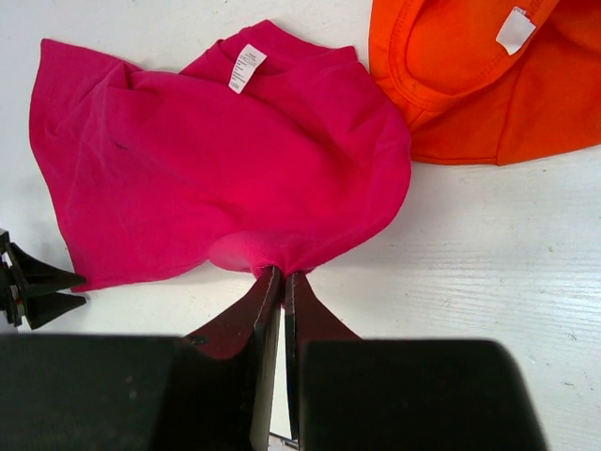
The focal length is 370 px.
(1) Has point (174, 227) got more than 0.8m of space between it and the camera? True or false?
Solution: false
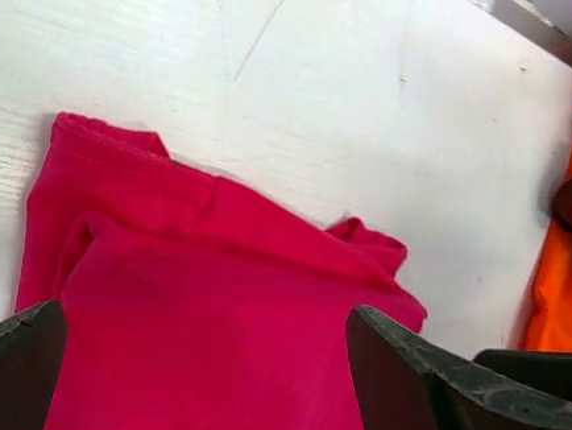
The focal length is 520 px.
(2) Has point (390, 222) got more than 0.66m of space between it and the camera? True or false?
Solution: false
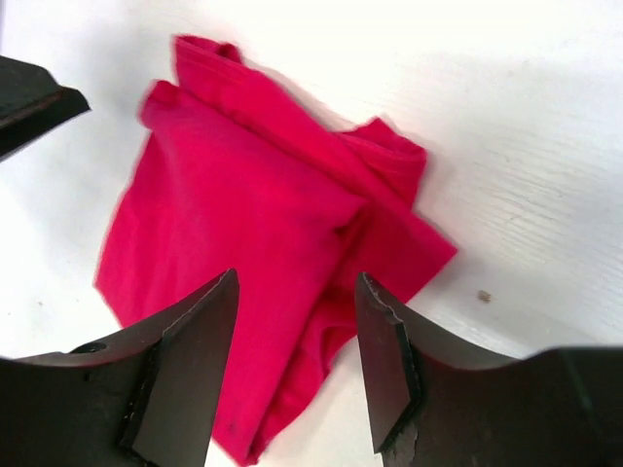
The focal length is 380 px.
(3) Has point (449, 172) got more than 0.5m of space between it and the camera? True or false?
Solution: false
